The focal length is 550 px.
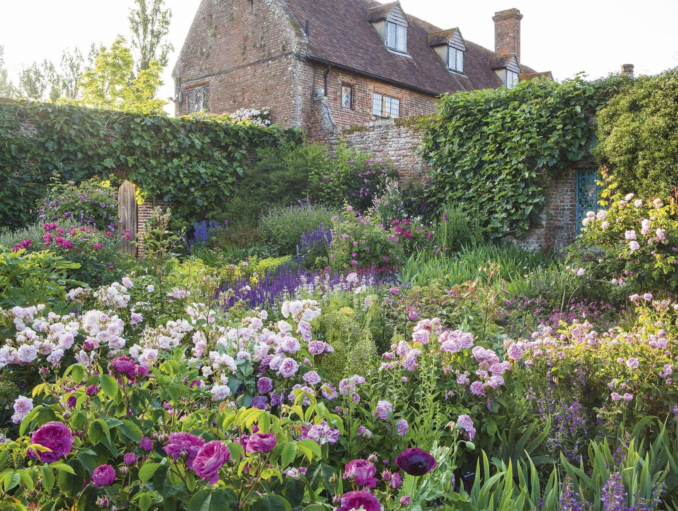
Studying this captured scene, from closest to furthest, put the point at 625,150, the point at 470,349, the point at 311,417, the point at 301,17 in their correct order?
the point at 311,417 < the point at 470,349 < the point at 625,150 < the point at 301,17

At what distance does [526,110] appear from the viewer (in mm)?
10938

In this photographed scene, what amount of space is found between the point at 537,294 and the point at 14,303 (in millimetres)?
5988

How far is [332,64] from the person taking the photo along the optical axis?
54.7 ft

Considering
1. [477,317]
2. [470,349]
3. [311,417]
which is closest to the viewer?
[311,417]

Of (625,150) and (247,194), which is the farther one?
(247,194)

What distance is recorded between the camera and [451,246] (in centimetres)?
1055

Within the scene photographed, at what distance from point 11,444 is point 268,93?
16.5m

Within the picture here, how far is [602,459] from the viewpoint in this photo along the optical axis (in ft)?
8.72

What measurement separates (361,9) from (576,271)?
16.5 metres

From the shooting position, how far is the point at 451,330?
4.12 meters

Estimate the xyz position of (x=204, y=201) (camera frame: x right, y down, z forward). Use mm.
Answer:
(-3326, -1335, 13656)

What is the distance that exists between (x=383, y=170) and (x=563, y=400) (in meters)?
10.6

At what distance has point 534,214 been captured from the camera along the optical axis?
10930 mm

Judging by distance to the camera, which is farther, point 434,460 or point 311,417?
point 311,417

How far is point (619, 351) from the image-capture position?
12.1 ft

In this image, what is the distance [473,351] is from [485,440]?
1.61 ft

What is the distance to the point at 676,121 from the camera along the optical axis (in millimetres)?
8781

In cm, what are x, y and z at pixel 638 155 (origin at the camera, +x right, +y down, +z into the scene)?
(494, -165, 912)

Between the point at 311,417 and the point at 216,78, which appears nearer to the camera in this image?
the point at 311,417

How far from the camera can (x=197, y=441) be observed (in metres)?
1.62

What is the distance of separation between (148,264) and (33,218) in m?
5.21

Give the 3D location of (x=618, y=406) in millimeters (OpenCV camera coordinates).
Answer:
(1750, 943, 3469)
